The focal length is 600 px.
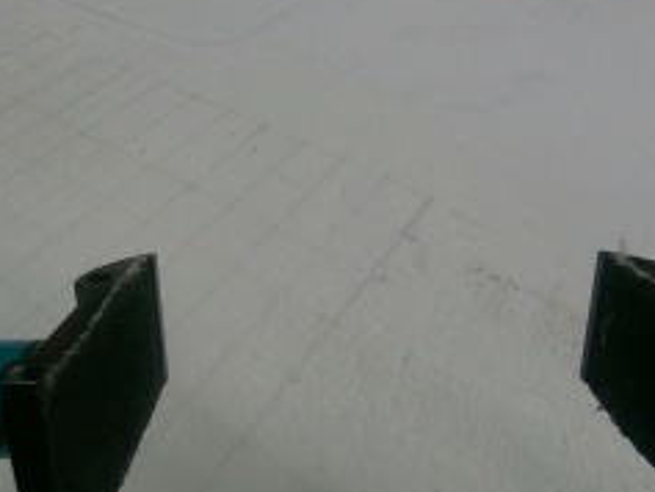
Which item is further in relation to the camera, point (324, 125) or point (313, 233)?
point (324, 125)

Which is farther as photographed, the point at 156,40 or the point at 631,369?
the point at 156,40

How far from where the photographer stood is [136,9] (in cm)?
32.5

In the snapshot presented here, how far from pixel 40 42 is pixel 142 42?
50 millimetres

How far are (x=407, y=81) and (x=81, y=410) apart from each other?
0.807ft

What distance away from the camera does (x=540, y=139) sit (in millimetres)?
261

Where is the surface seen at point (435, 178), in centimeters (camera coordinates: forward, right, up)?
(23.9, 4.2, 2.7)

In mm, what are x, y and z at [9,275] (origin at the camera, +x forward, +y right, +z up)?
(191, -103, -9)

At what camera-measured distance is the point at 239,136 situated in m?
0.250

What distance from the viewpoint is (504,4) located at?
0.353 metres

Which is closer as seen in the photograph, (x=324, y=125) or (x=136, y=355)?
(x=136, y=355)

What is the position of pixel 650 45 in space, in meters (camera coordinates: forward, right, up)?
(0.329, 0.173, 0.107)

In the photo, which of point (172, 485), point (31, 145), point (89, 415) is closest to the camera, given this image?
point (89, 415)

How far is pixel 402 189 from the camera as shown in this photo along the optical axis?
0.232 m

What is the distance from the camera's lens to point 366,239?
8.38 inches

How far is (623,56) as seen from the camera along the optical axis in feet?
1.041

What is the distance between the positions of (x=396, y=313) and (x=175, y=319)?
0.226 ft

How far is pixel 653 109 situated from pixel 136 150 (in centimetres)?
23.3

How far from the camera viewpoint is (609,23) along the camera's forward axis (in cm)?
34.3

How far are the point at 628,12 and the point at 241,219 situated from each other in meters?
0.279

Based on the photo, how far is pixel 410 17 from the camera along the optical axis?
0.334m

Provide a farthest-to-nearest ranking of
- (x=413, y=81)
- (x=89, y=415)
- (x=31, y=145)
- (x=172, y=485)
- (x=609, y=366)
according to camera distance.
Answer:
(x=413, y=81) → (x=31, y=145) → (x=172, y=485) → (x=609, y=366) → (x=89, y=415)

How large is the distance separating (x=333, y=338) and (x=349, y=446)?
3.5 centimetres
